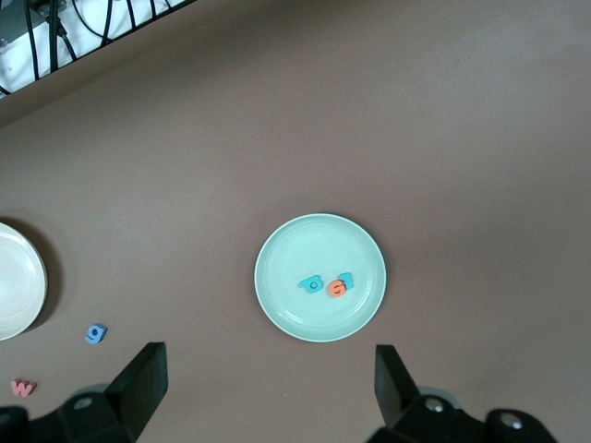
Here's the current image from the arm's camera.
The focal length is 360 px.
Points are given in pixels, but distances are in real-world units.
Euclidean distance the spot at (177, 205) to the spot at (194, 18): 11 inches
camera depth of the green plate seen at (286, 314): 22 inches
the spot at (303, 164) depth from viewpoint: 22 inches
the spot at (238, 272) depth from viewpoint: 23 inches
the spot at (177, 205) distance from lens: 22 inches
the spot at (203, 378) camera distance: 23 inches
